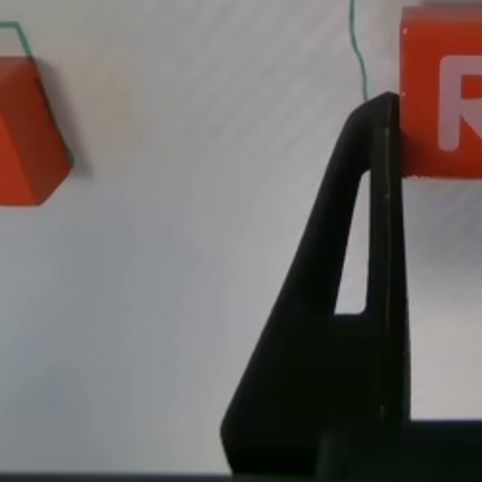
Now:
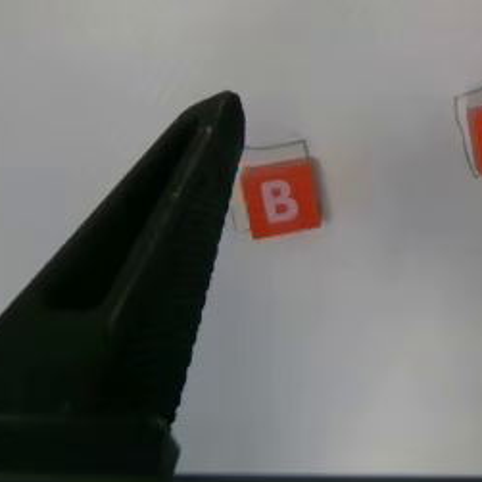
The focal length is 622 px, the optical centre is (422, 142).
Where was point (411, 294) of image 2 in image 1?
[245, 313]
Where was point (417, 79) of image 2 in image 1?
out of view
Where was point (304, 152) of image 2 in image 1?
[20, 47]
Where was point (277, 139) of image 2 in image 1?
out of view
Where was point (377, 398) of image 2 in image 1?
[189, 424]
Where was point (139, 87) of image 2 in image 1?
out of view
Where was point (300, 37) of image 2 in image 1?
out of view
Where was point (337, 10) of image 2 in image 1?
out of view
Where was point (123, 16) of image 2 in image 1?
out of view
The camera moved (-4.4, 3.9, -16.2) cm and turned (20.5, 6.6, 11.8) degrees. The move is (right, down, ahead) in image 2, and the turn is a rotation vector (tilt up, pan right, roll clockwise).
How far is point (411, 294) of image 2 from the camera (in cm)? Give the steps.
In image 1: (245, 313)
Lens distortion: small
Without the rotation = (245, 313) rotated by (-20.5, -6.6, -11.8) degrees = (194, 659)
Shift in y = 659 − 294 = 365 px
Pixels from centre = 659 − 142 = 517 px
Depth = (focal length × move down − pixels from centre × move ahead) ÷ shift = (622 × 3.9 − 517 × (-16.2)) ÷ 365 = (2425.8 − (-8375.4)) ÷ 365 = 10801.2 ÷ 365 = 29.6 cm
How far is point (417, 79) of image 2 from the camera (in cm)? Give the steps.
In image 1: out of view, so can't triangulate
Estimated depth ≈ 27.9 cm
